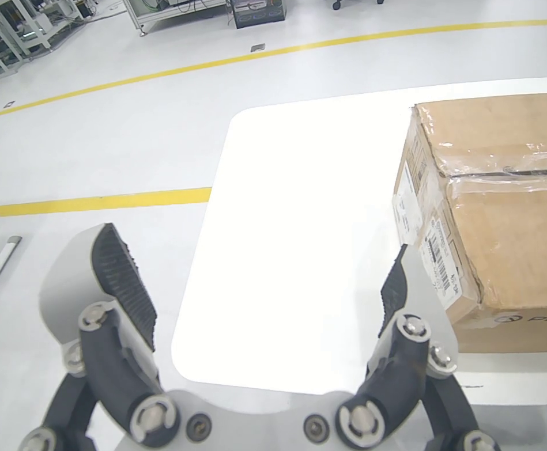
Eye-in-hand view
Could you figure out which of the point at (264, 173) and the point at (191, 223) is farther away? The point at (191, 223)
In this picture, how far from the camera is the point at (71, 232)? 55.4 inches
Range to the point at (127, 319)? 3.3 inches
